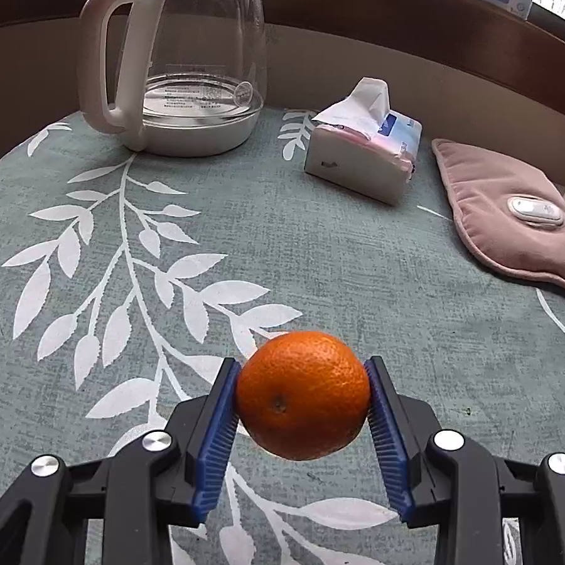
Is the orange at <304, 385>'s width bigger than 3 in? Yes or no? No.
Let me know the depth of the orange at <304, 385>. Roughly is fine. Around 4 in.
